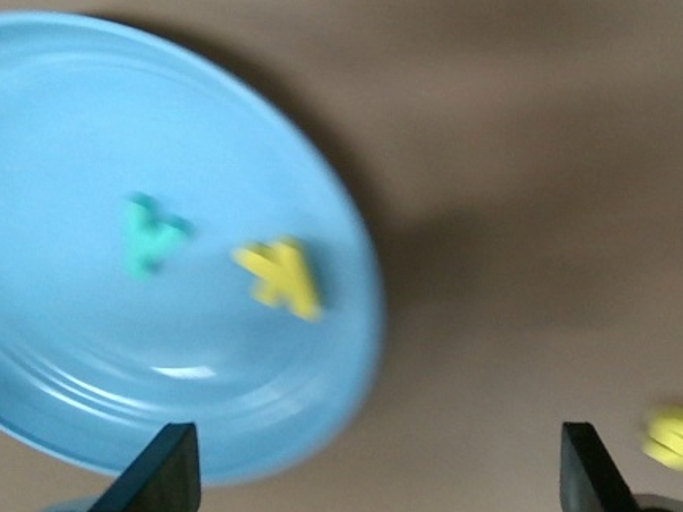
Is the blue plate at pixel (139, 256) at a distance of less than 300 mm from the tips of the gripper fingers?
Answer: yes
